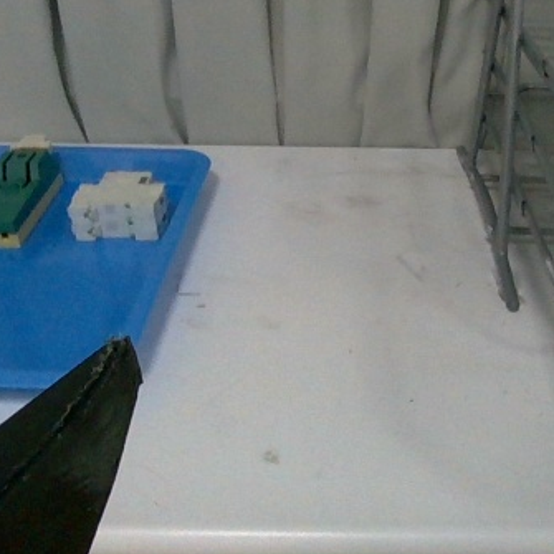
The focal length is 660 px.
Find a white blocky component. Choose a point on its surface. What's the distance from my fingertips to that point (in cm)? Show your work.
Where the fingertips would meet: at (392, 347), depth ≈ 10.2 cm
White blocky component: at (124, 205), depth ≈ 58.1 cm
Ahead = object depth − fingertip depth = 58.1 − 10.2 = 47.9 cm
Right of the fingertips ≈ -19.4 cm
Down from the fingertips ≈ -2.3 cm
Distance = √(ahead² + right² + down²) = √(47.9² + (-19.4)² + (-2.3)²) = 51.7 cm
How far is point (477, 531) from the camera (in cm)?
35.7
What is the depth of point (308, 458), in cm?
39.9
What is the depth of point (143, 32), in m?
0.68
